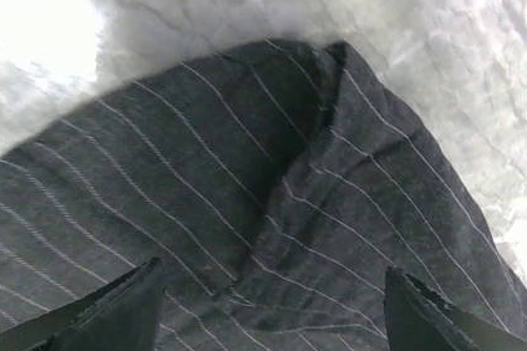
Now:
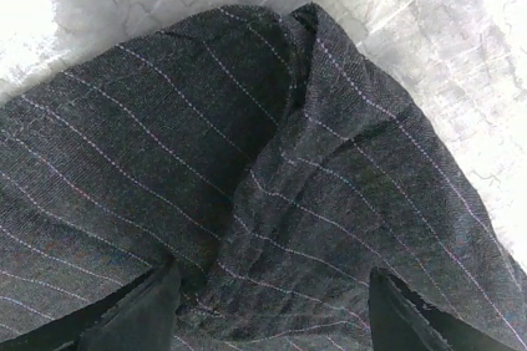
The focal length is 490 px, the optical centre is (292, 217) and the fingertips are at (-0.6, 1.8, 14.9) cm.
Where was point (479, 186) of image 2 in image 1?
[483, 203]
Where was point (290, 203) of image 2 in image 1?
[316, 209]
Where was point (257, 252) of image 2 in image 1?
[284, 250]
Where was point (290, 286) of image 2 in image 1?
[312, 283]
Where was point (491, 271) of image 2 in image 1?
[491, 279]
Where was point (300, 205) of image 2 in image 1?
[324, 212]
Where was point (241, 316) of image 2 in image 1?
[268, 308]
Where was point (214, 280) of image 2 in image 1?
[248, 272]
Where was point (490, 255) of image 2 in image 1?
[490, 264]
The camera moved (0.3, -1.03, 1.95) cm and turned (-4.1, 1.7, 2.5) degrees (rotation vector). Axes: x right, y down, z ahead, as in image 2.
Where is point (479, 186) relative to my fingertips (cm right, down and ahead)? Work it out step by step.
Same point in image 1: (483, 203)
Lens distortion: small
With the camera's turn undone = (483, 203) rotated by (4.1, -1.7, -2.5) degrees = (466, 160)
Disparity in y = 160 - 186 = -26 px
Pixels from centre = 160 - 217 = -57 px
Depth = (focal length * move down - pixels from centre * move ahead) / disparity = (490 * (-1.03) - (-57) * 1.95) / (-26) = (-504.7 - (-111.15)) / (-26) = -393.55 / (-26) = 15.1 cm
Right of the camera = (x - centre x) * depth / focal length = (479 - 292) * 15.1 / 490 = 5.8 cm
Down from the camera = (y - centre y) * depth / focal length = (186 - 217) * 15.1 / 490 = -1.0 cm
From the fingertips = (right, down, depth) - fingertips = (5.8, -1.0, 15.1) - (-0.6, 1.8, 14.9) = (6.4, -2.8, 0.2) cm
Between the fingers? no
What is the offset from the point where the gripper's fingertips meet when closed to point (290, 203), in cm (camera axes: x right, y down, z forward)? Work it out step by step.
Same point in image 1: (316, 209)
Lens distortion: small
With the camera's turn undone = (316, 209) rotated by (4.1, -1.7, -2.5) degrees = (300, 173)
Disparity in y = 173 - 203 = -30 px
Pixels from centre = 173 - 217 = -44 px
Depth = (focal length * move down - pixels from centre * move ahead) / disparity = (490 * (-1.03) - (-44) * 1.95) / (-30) = (-504.7 - (-85.8)) / (-30) = -418.9 / (-30) = 14.0 cm
Right of the camera = (x - centre x) * depth / focal length = (290 - 292) * 14.0 / 490 = -0.1 cm
Down from the camera = (y - centre y) * depth / focal length = (203 - 217) * 14.0 / 490 = -0.4 cm
From the fingertips = (right, down, depth) - fingertips = (-0.1, -0.4, 14.0) - (-0.6, 1.8, 14.9) = (0.5, -2.2, -0.9) cm
Between the fingers? no
